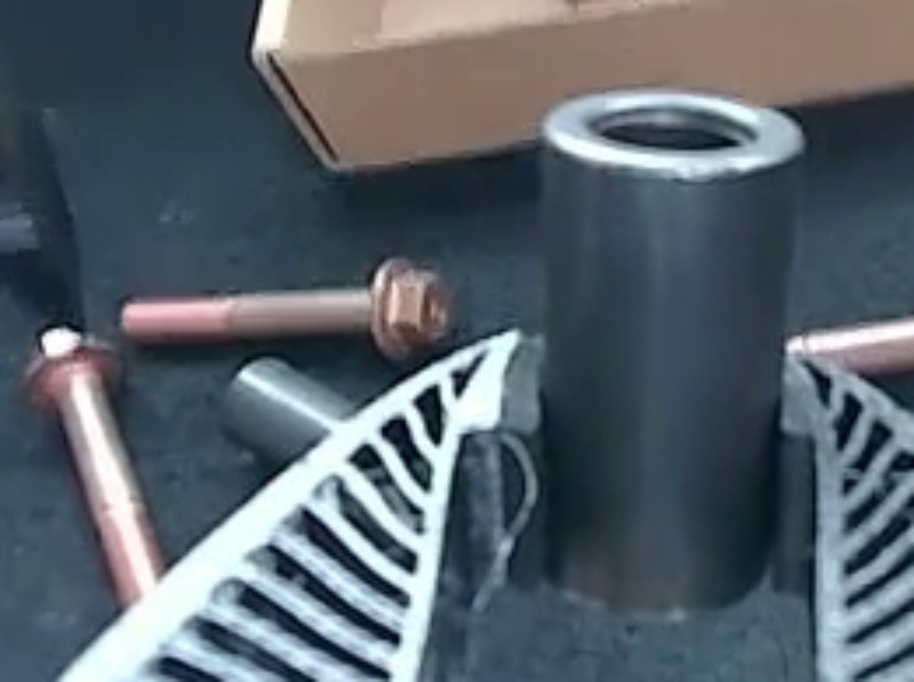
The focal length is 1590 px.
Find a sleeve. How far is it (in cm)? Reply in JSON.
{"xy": [667, 250], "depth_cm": 11.7}
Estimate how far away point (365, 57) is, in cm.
32.7
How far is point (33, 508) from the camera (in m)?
0.33
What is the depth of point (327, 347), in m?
0.34
